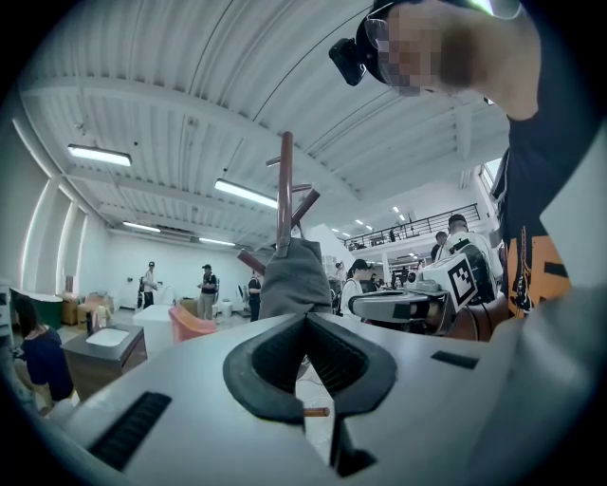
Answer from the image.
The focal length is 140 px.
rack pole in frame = Yes.
